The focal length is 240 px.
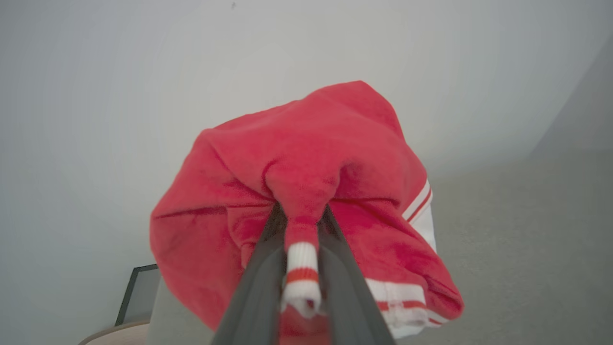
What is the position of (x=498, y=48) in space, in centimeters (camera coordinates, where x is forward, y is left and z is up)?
(41.6, -35.8, 21.5)

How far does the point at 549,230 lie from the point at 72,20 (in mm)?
805

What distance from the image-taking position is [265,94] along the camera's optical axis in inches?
16.64

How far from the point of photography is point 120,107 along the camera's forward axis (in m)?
0.405

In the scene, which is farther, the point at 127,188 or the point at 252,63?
the point at 127,188

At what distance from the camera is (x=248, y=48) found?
36.7 cm

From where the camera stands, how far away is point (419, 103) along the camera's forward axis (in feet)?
1.574

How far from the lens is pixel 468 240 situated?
0.377 m

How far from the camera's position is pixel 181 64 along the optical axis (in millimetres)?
371

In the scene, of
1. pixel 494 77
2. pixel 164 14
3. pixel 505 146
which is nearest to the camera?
pixel 164 14

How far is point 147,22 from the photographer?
12.82 inches

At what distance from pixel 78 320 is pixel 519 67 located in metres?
1.219

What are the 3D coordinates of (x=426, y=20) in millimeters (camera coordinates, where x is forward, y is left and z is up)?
(370, -198, 233)

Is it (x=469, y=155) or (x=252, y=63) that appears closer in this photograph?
(x=252, y=63)

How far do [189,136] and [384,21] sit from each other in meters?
0.403

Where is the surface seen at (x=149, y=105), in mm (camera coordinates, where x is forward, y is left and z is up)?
(410, 274, 105)

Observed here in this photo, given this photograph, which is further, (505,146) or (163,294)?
(505,146)

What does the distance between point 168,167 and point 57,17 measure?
0.298m

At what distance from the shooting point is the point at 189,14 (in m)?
0.326

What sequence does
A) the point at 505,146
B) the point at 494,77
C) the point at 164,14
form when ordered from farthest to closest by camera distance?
the point at 505,146
the point at 494,77
the point at 164,14

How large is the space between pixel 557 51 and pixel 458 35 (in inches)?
9.38

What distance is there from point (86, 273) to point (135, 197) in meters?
0.327

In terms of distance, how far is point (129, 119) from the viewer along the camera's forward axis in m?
0.423
